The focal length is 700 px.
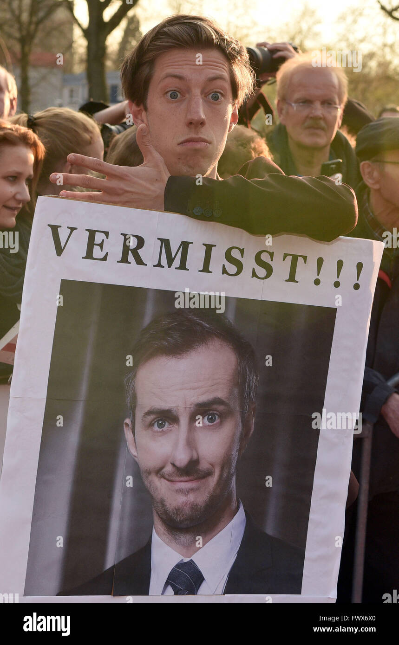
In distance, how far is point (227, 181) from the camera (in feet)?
5.55

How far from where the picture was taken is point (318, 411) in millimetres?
1826

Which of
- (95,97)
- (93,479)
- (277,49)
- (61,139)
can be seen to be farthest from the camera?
(95,97)

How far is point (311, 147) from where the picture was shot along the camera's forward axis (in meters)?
3.11

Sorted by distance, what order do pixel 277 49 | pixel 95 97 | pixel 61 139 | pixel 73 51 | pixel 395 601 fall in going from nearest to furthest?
pixel 395 601, pixel 61 139, pixel 277 49, pixel 95 97, pixel 73 51

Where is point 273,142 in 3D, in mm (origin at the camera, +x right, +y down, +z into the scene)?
(348, -843, 3256)

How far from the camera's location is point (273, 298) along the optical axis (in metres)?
1.79

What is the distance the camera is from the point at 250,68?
2.04 meters

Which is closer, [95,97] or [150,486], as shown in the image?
[150,486]

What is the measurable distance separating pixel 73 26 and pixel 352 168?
486 inches

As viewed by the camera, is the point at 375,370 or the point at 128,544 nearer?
the point at 128,544

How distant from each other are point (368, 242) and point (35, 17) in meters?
13.5

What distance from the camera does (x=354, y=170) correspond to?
10.6ft

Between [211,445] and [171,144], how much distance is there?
0.79 meters

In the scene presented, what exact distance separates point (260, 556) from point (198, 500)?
227mm

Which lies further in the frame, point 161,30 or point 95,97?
point 95,97

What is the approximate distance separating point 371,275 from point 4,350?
1.14m

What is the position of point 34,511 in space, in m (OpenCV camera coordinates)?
(-0.40, 0.46, 1.68)

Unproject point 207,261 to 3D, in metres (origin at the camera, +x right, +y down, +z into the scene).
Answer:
(0.02, -0.15, 1.75)

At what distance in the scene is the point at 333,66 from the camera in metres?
3.12

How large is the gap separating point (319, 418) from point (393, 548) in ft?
3.02

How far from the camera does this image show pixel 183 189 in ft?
5.61

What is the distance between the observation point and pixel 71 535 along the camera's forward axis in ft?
5.59
